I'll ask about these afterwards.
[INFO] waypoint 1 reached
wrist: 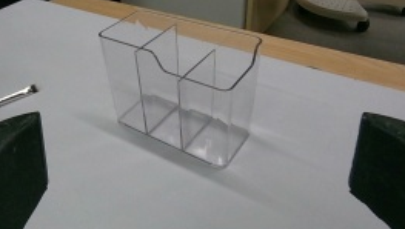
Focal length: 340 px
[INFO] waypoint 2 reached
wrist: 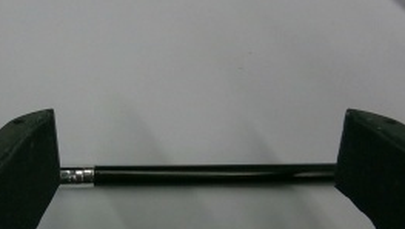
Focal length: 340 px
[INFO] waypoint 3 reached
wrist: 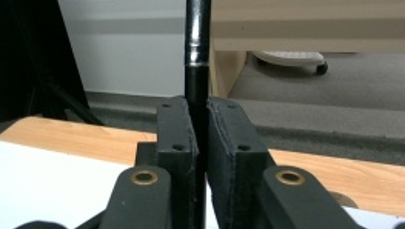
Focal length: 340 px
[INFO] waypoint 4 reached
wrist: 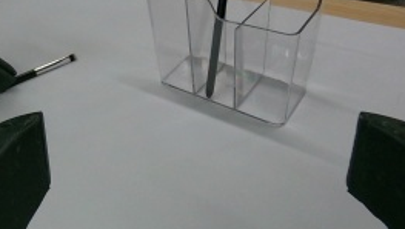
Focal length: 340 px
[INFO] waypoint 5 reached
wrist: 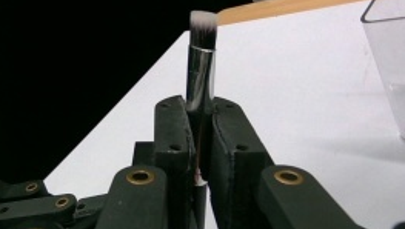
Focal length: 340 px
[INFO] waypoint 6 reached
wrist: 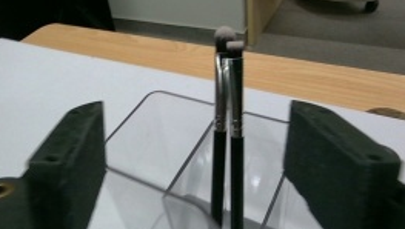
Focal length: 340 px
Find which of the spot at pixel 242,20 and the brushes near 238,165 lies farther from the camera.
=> The spot at pixel 242,20 is further.
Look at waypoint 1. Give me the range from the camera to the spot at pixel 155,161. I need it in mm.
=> 302 millimeters, roughly.
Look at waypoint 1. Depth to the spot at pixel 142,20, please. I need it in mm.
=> I'd say 315 millimeters.
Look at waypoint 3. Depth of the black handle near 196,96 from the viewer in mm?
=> Depth: 107 millimeters.
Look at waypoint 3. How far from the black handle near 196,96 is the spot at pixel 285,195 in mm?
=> Around 49 millimeters.
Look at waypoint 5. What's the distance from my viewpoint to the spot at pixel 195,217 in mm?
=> 87 millimeters from the camera.
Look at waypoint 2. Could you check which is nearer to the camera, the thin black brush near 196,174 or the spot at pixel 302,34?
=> Going with the thin black brush near 196,174.
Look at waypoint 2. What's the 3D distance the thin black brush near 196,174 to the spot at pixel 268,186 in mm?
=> Estimated: 27 millimeters.
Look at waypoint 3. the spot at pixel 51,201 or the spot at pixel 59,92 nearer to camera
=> The spot at pixel 51,201 is the nearer one.
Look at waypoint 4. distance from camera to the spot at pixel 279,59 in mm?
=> About 235 millimeters from the camera.
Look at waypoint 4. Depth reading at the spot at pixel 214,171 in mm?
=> It's about 249 millimeters away.
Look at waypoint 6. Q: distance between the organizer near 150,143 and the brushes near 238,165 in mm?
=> I'd say 58 millimeters.
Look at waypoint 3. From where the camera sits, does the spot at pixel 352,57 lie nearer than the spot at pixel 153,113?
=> nope
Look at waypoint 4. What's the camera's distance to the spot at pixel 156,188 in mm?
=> I'd say 240 millimeters.
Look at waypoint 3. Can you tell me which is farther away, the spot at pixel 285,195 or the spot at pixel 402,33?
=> The spot at pixel 402,33 is deeper.
